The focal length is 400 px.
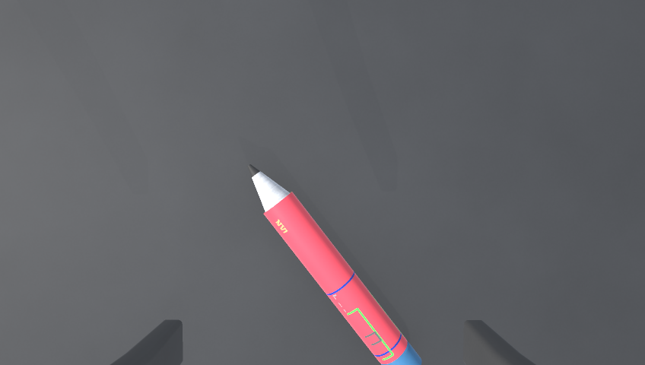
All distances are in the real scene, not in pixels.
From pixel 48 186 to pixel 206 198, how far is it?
7.4 cm

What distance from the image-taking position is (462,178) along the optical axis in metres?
0.187

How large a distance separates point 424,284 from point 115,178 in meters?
0.154

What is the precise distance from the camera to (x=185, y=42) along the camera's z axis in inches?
7.17

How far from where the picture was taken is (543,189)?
0.187m

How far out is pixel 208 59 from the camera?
183 mm

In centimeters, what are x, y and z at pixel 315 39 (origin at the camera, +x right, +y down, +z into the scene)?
(-0.3, -6.5, 18.2)

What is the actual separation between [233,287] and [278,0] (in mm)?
135

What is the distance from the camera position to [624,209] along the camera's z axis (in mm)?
188

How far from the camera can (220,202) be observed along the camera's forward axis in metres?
0.187

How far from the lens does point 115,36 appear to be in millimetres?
182

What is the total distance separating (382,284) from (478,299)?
0.047 meters

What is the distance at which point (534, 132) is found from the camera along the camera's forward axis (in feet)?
0.609

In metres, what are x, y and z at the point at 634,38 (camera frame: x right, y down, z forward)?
(0.144, -0.067, 0.183)

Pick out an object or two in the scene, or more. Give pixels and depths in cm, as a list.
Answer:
- marker (333,273): 17.3 cm
